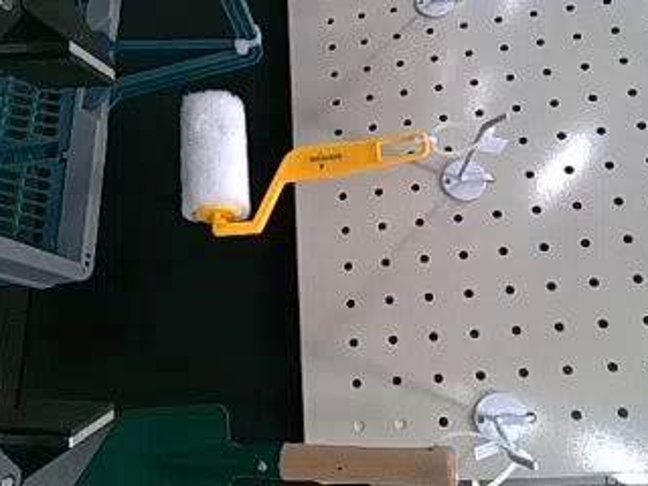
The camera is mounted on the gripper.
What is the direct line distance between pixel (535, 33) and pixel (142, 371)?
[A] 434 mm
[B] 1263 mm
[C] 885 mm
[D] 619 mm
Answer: A
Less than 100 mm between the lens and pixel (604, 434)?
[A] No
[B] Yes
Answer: A
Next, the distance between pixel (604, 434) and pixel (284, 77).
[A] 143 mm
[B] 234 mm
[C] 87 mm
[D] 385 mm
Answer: D
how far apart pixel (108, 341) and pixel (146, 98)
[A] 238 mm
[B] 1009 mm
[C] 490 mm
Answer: A
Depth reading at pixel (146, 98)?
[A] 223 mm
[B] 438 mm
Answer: B
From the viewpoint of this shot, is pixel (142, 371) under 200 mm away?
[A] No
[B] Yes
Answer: A
